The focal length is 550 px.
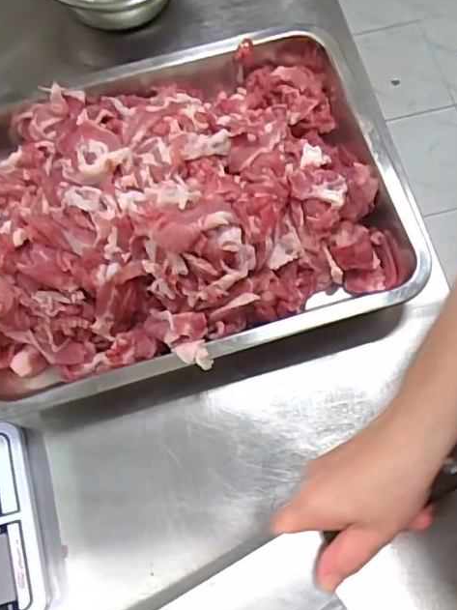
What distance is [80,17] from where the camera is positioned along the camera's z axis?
52.3 cm

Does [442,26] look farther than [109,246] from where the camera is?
Yes

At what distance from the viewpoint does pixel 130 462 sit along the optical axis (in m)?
0.397

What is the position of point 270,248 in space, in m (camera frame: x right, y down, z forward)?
(0.029, -0.038, 0.388)

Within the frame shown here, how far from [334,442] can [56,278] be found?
232 millimetres

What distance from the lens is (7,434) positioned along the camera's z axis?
390 mm

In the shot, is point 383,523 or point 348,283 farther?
point 348,283

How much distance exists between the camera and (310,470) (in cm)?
33.0

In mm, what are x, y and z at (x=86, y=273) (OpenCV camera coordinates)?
(-97, -21, 377)

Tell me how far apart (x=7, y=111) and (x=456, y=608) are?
0.507 meters

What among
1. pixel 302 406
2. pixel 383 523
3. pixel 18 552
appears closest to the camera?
pixel 383 523

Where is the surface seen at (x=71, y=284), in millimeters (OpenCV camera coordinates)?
(-109, -13, 384)

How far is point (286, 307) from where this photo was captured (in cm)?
40.6

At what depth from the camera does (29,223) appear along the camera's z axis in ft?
1.235

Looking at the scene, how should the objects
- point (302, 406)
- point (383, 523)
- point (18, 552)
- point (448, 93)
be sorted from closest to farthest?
point (383, 523) < point (18, 552) < point (302, 406) < point (448, 93)

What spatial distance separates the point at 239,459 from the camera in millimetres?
398

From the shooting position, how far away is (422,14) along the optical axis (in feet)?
5.148

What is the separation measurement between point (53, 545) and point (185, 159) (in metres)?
0.287

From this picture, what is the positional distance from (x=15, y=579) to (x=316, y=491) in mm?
211

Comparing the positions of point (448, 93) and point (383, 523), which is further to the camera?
point (448, 93)

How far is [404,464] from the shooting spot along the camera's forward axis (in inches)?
11.58

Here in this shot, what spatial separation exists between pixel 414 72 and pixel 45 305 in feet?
4.713

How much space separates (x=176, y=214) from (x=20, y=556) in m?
0.252
